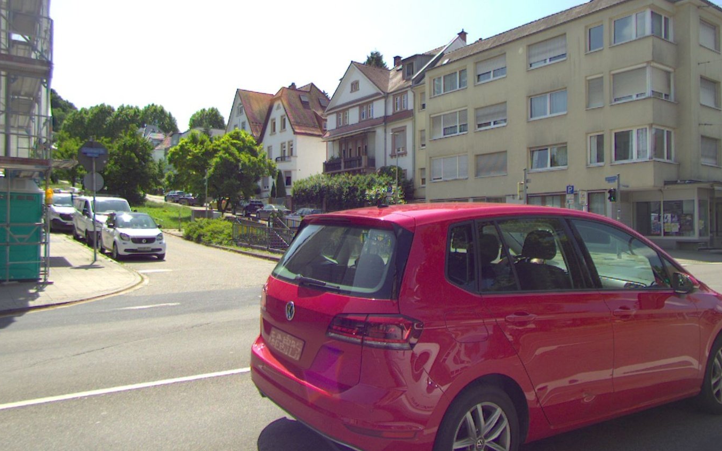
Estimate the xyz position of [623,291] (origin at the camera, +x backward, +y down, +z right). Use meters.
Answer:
(-3.71, 0.42, 1.74)

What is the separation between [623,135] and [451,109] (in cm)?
1094

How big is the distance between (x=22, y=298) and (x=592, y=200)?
27879 millimetres

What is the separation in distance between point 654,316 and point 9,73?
12334 mm

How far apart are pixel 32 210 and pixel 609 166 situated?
2666cm

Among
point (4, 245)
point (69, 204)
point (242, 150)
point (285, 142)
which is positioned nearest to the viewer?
point (4, 245)

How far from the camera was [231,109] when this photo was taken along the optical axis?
71.3m

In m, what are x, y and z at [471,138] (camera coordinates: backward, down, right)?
(-35.36, -5.52, 7.22)

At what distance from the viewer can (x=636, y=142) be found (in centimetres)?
2762

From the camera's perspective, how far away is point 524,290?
3143 millimetres

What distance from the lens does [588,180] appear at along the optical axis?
29282 millimetres

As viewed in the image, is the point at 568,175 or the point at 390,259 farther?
the point at 568,175

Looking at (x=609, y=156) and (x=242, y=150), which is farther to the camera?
(x=242, y=150)

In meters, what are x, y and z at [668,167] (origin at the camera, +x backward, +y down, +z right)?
(-28.15, -2.87, 15.49)

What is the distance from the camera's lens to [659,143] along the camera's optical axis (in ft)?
92.0

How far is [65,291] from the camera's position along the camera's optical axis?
9541mm

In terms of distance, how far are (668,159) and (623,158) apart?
237cm

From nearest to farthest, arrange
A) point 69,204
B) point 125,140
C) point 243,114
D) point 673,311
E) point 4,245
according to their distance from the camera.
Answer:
1. point 673,311
2. point 4,245
3. point 69,204
4. point 125,140
5. point 243,114

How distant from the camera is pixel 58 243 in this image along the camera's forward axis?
18.8 meters

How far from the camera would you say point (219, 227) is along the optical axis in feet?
82.6

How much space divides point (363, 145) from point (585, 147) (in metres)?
21.7

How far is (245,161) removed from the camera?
1317 inches
